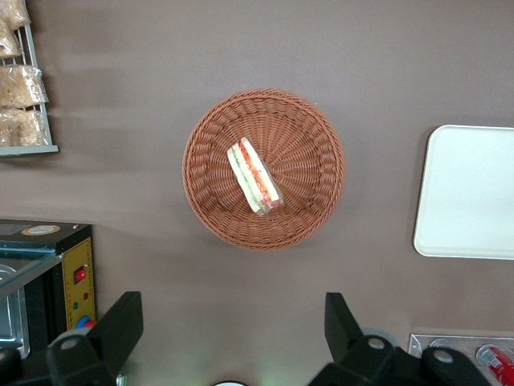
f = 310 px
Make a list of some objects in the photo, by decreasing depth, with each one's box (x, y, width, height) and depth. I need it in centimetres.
clear plastic tray: [408, 334, 106, 52]; 68.6 cm
white rectangular tray: [414, 125, 100, 135]; 62.8 cm
round brown wicker basket: [182, 88, 163, 162]; 59.4 cm
bagged bread: [0, 109, 48, 37]; 57.0 cm
gray metal rack: [0, 24, 59, 132]; 56.8 cm
bagged bread: [0, 117, 15, 30]; 55.8 cm
bagged bread: [0, 64, 48, 44]; 55.2 cm
black and yellow machine: [0, 220, 96, 138]; 52.7 cm
wrapped sandwich: [227, 138, 57, 78]; 50.3 cm

